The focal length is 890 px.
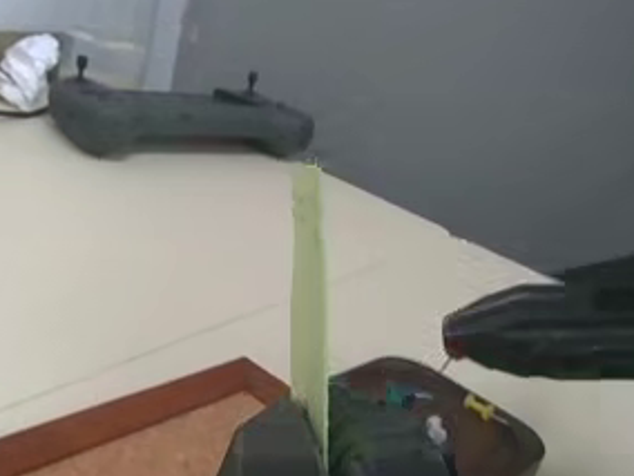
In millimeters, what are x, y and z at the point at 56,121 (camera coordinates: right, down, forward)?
(-189, -84, 641)

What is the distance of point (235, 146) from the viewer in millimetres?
739

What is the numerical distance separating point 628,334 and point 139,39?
0.672 meters

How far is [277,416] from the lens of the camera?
0.275 ft

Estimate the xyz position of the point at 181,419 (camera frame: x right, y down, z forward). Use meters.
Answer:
(-0.051, 0.068, 0.322)

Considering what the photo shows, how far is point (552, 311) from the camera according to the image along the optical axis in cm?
31.1

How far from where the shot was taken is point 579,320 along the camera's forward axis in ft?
0.998

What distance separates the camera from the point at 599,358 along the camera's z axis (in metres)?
0.302

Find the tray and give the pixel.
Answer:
(494, 454)

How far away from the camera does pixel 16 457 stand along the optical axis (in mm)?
275

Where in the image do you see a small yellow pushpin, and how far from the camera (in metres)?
(485,410), 0.390 metres

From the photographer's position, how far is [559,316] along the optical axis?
0.308 m

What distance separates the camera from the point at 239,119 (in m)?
0.727
